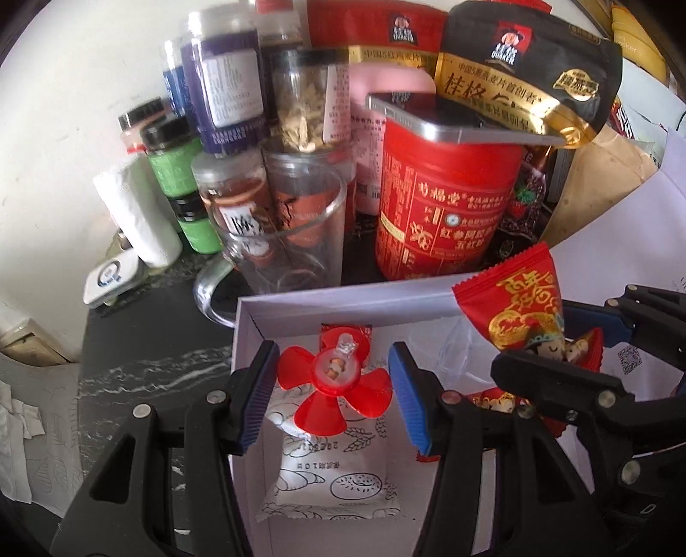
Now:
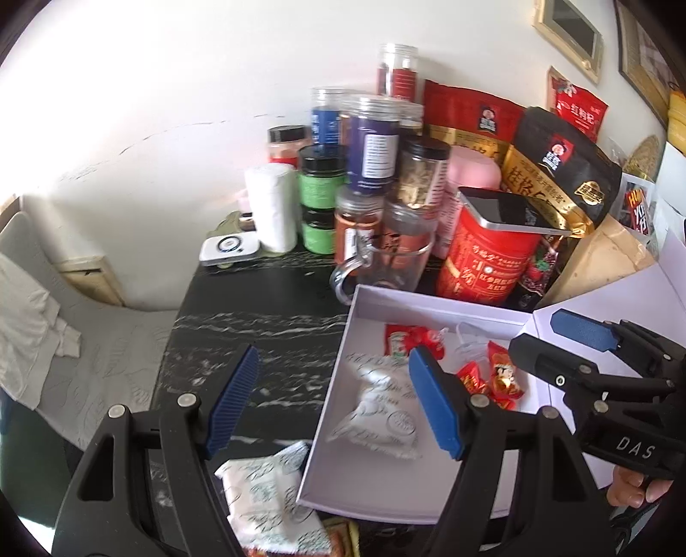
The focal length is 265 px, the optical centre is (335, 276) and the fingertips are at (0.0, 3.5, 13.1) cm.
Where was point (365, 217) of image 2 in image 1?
[233, 186]
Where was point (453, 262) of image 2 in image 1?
[391, 219]
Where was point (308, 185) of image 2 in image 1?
[160, 168]
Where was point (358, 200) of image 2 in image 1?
[221, 164]
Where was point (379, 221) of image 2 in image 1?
[262, 186]
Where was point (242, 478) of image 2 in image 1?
out of view
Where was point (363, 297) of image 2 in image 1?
[255, 314]
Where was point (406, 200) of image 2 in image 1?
[295, 143]
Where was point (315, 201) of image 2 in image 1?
[175, 186]
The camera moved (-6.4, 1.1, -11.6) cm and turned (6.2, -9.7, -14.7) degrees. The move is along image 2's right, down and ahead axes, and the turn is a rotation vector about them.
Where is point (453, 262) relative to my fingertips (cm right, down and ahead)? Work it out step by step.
In image 1: (391, 219)
Lens distortion: small
Without the rotation = (391, 219) rotated by (-6.2, 9.7, 14.7) degrees = (448, 268)
Disparity in y = 268 − 262 = 6 px, too small to triangulate
Depth by eye ≈ 30.7 cm
Right of the camera ≈ 14.8 cm
Down from the camera ≈ -1.7 cm
From the fingertips = (right, down, depth) − fingertips = (14.8, -1.7, 30.7) − (0.0, 3.5, 13.1) = (14.8, -5.2, 17.6) cm
Between the fingers? no
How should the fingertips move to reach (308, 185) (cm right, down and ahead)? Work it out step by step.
In image 1: (160, 168)
Lens distortion: too large to triangulate
Depth by eye ≈ 34.5 cm
Right of the camera ≈ -3.8 cm
Down from the camera ≈ -12.4 cm
From the fingertips = (right, down, depth) − fingertips = (-3.8, -12.4, 34.5) − (0.0, 3.5, 13.1) = (-3.8, -15.9, 21.4) cm
Between the fingers? no
